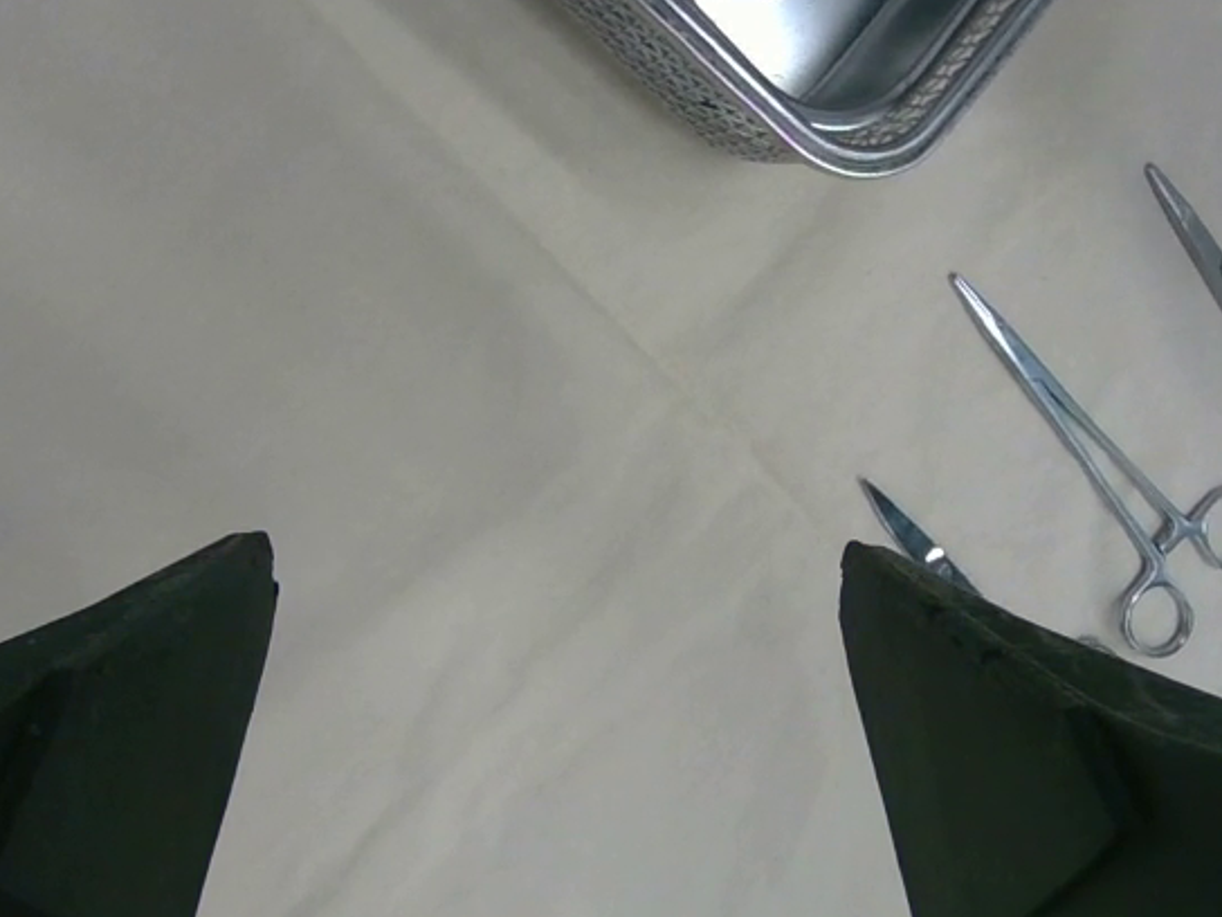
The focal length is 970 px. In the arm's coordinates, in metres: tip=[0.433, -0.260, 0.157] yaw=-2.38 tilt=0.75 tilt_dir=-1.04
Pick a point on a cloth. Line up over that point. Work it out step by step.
Cloth: pixel (176, 232)
Spot straight below the gripper: (463, 435)
Offset right in the image ≈ -0.073 m
Offset up in the image ≈ 0.056 m
Image right, in the arm's axes = (cos(yaw), sin(yaw)) = (cos(-2.38), sin(-2.38)) = (-0.724, -0.690)
Image up, in the arm's axes = (-sin(yaw), cos(yaw)) = (0.690, -0.724)
Move = offset right * image right + offset up * image up = -0.073 * (-0.724, -0.690) + 0.056 * (0.690, -0.724) = (0.091, 0.010) m
Target = tip + move = (0.433, -0.260) + (0.091, 0.010) = (0.524, -0.250) m
Distance to move = sqrt(0.091^2 + 0.010^2) = 0.092 m
Lined up to begin with (within 0.02 m)? 0.092 >= 0.02, so no
